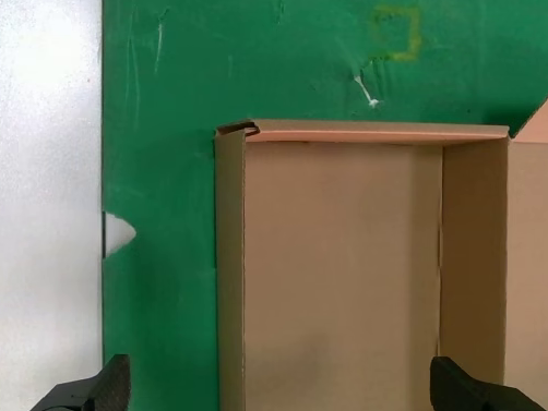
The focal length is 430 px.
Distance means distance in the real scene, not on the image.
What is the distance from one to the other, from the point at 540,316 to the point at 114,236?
11.47 inches

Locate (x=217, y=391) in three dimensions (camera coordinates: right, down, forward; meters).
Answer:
(-0.035, 0.117, 0.269)

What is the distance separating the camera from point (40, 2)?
21.0cm

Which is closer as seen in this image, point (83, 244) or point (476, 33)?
point (83, 244)

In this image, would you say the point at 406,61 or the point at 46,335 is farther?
the point at 406,61

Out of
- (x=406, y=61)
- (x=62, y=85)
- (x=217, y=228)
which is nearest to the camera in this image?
(x=62, y=85)

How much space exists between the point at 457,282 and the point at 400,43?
7.07 inches

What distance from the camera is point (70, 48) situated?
218 mm

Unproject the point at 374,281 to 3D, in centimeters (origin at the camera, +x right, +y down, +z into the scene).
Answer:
(7.2, 5.4, 31.2)

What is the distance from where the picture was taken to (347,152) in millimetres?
293

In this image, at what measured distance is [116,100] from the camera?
230mm

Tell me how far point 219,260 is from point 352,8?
18.9 cm

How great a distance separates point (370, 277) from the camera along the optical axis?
1.018 ft

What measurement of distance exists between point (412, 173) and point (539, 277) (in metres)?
0.111

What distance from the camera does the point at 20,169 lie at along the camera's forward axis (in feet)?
0.698

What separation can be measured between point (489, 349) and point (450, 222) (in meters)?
0.091

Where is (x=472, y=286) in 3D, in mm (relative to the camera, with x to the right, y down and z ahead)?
(141, 57, 315)

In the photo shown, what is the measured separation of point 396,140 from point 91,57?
19.2cm

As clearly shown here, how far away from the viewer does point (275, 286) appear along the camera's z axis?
278 millimetres

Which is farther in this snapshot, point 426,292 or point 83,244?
point 426,292

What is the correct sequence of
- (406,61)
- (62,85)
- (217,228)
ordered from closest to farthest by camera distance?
(62,85), (217,228), (406,61)

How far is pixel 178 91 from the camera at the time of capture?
24.3cm

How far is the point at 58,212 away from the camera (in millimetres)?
222
